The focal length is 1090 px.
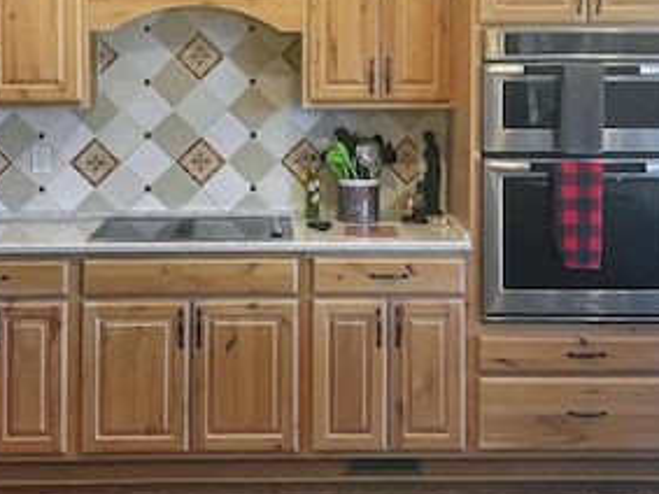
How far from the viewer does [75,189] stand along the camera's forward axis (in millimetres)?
4396

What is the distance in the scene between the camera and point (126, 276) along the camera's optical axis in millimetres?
3847

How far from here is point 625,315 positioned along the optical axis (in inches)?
155

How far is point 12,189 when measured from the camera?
172 inches

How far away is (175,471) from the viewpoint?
4013mm

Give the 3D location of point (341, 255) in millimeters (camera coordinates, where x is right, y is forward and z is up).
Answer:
(40, 3878, -26)

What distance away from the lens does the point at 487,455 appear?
158 inches

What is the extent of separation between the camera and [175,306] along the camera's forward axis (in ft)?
12.7

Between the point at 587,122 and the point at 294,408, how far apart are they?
144 centimetres

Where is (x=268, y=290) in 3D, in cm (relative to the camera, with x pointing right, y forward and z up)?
(-21, 387, -15)

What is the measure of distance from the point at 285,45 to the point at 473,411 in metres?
1.61

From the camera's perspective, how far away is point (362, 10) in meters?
4.05

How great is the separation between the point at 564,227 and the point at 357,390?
928 mm

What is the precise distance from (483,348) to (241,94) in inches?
55.3

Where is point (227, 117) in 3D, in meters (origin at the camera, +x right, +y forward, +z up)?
(-0.42, 4.40, 0.52)

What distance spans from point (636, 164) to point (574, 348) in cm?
69

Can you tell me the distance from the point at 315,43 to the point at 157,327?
120 centimetres

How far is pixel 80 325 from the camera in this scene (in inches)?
152
